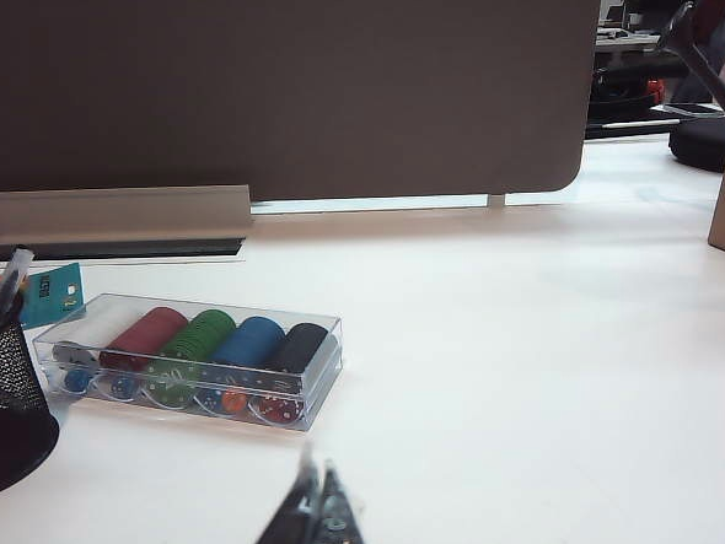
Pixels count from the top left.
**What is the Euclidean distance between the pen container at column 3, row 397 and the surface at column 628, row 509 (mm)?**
Somewhere around 348 mm.

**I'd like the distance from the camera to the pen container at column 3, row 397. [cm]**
Somewhere near 32.1 cm.

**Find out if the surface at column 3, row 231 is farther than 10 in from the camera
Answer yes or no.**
Yes.

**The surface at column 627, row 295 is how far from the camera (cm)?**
50.6 cm.

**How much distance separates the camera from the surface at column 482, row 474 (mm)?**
About 323 mm.

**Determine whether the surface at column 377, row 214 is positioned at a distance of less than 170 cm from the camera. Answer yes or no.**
Yes.

